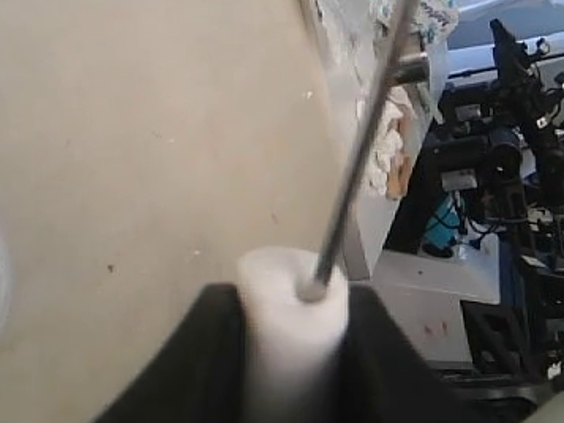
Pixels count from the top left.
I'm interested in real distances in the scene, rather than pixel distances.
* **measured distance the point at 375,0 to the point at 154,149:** 50.1 centimetres
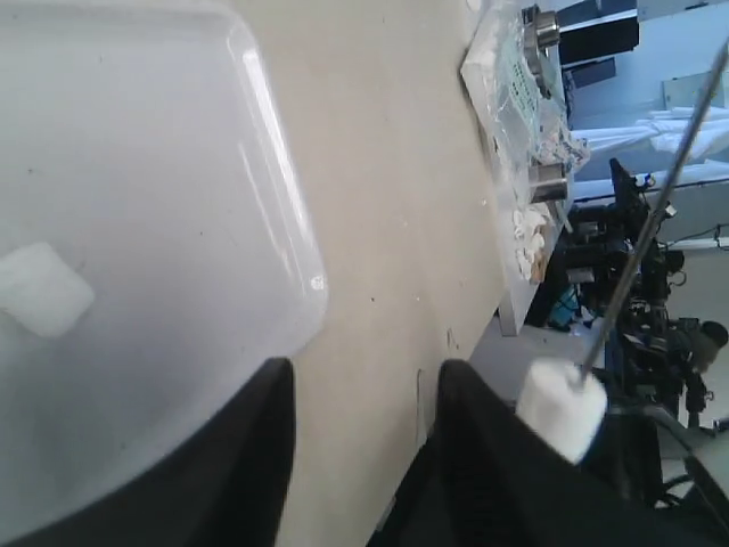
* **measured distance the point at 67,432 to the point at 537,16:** 120.5 centimetres
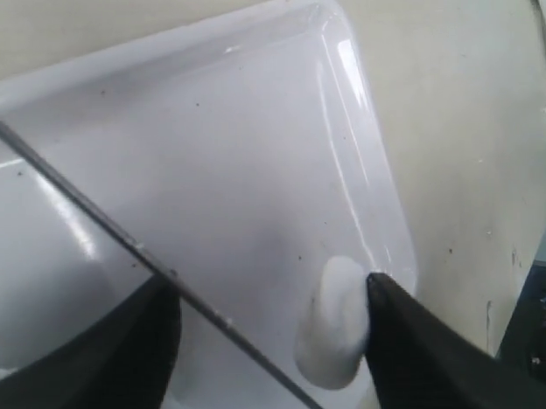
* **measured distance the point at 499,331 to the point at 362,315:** 39.2 centimetres
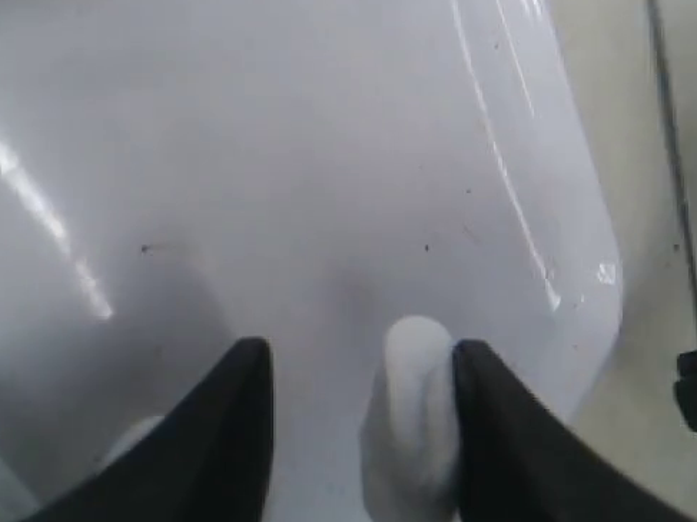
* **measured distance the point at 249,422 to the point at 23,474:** 4.3 centimetres
